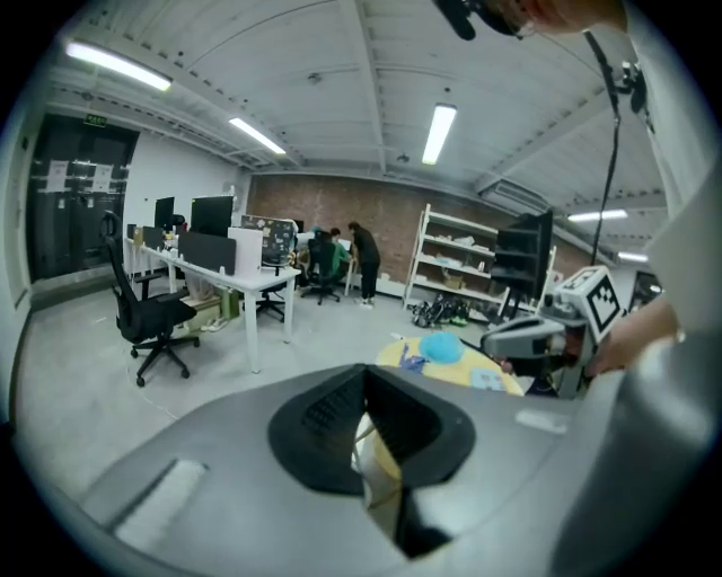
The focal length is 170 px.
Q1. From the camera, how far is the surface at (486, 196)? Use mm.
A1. 2881 mm

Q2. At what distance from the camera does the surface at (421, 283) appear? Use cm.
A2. 309.0 cm

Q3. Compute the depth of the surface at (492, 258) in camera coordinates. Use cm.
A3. 313.2 cm

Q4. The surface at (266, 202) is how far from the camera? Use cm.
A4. 389.6 cm

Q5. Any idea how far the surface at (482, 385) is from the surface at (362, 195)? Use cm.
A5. 386.0 cm

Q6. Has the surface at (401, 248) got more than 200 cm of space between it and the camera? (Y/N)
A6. Y

